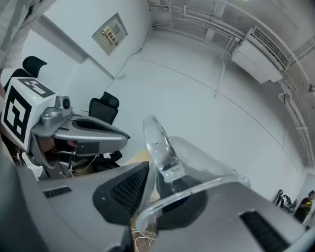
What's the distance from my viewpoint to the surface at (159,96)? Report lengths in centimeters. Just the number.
146.8

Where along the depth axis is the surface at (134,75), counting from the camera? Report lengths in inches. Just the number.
60.1

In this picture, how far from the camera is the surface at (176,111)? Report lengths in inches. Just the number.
56.4

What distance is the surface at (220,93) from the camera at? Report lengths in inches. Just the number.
53.6

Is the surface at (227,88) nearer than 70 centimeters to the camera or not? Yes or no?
no

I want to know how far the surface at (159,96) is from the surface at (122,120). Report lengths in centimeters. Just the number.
78.0

